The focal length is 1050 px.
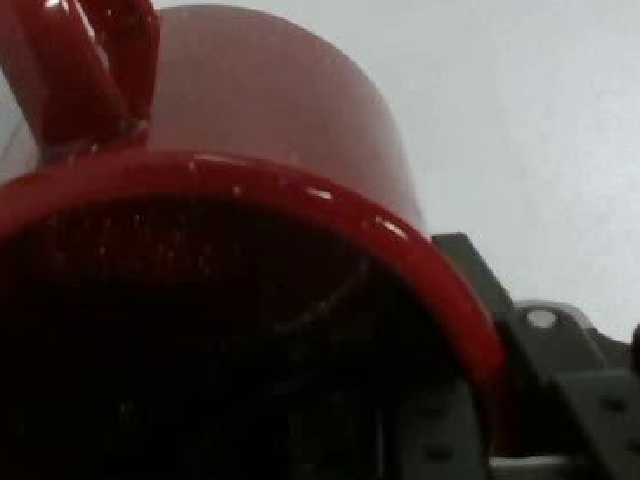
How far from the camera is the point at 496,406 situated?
0.141m

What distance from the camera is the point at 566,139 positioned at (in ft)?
0.941

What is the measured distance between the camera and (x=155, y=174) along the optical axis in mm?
123

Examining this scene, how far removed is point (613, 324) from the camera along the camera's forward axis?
0.291 m

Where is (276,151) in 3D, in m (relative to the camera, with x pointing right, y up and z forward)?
(-0.005, 0.011, 0.130)

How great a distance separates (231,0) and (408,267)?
17.1cm

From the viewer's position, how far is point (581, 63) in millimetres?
285

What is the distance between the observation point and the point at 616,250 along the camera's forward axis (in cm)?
28.8

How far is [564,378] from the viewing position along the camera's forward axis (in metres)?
0.126

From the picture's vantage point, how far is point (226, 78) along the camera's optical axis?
0.153m

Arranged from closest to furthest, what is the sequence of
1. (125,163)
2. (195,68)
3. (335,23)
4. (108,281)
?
(125,163) < (195,68) < (108,281) < (335,23)

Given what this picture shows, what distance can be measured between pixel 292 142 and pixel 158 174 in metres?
0.020

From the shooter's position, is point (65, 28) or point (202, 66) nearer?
point (65, 28)

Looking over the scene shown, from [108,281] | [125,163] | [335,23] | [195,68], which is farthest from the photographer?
[335,23]

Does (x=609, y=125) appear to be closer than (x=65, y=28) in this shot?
No

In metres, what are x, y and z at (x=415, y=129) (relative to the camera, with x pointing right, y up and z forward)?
(0.026, 0.030, 0.287)

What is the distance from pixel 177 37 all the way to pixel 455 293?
0.067m

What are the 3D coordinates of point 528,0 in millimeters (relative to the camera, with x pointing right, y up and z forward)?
(56, 65, 285)

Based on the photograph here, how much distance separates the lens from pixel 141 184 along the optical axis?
123mm

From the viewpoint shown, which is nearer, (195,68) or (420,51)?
(195,68)

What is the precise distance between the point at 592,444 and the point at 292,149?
0.049 meters
